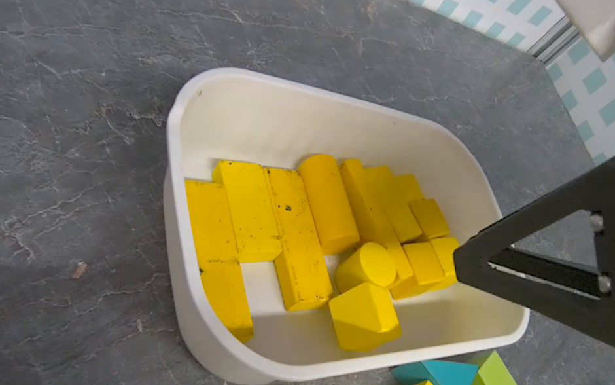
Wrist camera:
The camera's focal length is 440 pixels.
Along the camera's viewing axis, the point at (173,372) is 22 cm out.
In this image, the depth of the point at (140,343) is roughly 22 cm.
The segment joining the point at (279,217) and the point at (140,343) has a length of 11 cm.
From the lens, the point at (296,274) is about 26 cm away.
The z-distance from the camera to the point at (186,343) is 22 cm.
